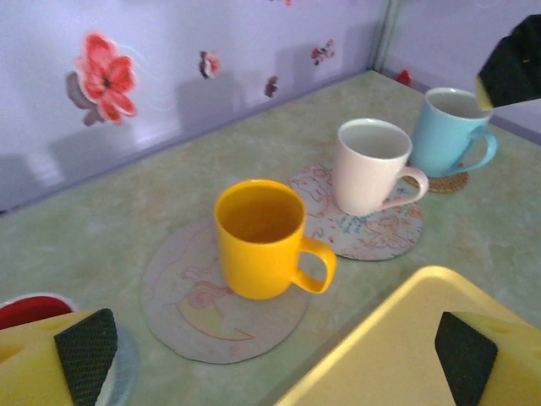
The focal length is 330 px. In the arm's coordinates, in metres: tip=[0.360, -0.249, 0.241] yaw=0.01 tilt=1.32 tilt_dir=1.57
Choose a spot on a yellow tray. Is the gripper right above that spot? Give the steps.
Yellow tray: pixel (389, 339)
Where the gripper would land: below the image
Error right in the image ≈ 0.115 m
Error up in the image ≈ 0.092 m
Image right, in the arm's axes = (cos(yaw), sin(yaw)) = (cos(0.01), sin(0.01)) = (1.000, 0.010)
Image up, in the arm's axes = (-sin(yaw), cos(yaw)) = (-0.010, 1.000)
Move = error right × image right + error up × image up = 0.115 × (1.000, 0.010) + 0.092 × (-0.010, 1.000) = (0.114, 0.093) m
New position = tip + move = (0.360, -0.249) + (0.114, 0.093) = (0.474, -0.156) m
Length of the move = √(0.114² + 0.093²) = 0.147 m
Lined up (within 0.02 m)? 0.147 ≥ 0.02, so no
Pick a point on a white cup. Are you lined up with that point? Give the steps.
White cup: pixel (371, 169)
Where the gripper would land: below the image
Error right in the image ≈ 0.105 m
Error up in the image ≈ 0.233 m
Image right, in the arm's axes = (cos(yaw), sin(yaw)) = (cos(0.01), sin(0.01)) = (1.000, 0.010)
Image up, in the arm's axes = (-sin(yaw), cos(yaw)) = (-0.010, 1.000)
Move = error right × image right + error up × image up = 0.105 × (1.000, 0.010) + 0.233 × (-0.010, 1.000) = (0.103, 0.234) m
New position = tip + move = (0.360, -0.249) + (0.103, 0.234) = (0.463, -0.015) m
Length of the move = √(0.103² + 0.234²) = 0.256 m
Lined up (within 0.02 m)? 0.256 ≥ 0.02, so no
